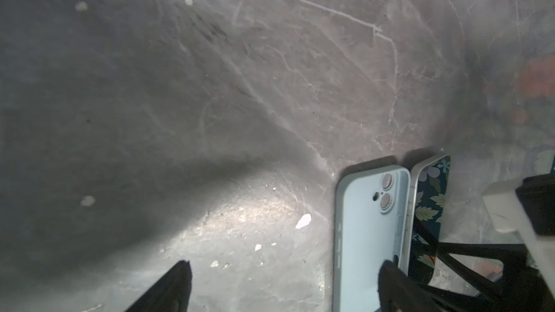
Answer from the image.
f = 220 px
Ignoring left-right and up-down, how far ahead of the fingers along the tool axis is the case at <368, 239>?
8 cm
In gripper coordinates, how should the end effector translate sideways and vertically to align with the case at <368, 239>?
Right 8 cm, then down 7 cm
